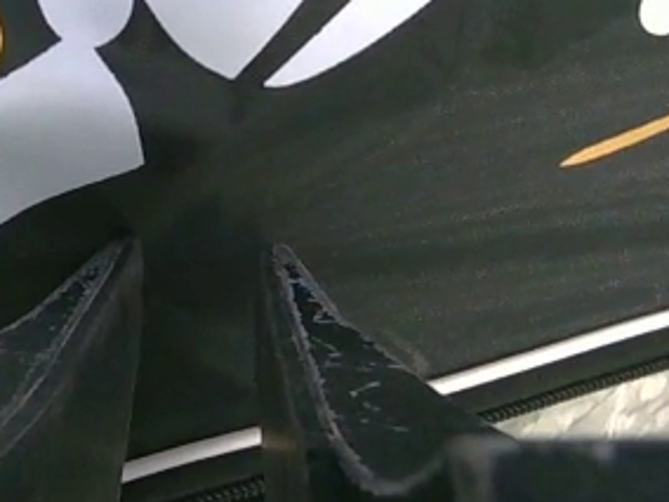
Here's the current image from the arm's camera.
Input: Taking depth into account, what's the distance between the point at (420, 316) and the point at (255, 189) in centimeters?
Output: 5.3 cm.
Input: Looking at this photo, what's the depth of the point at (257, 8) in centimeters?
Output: 13.2 cm.
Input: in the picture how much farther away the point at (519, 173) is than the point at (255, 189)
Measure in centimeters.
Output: 3.1 cm.
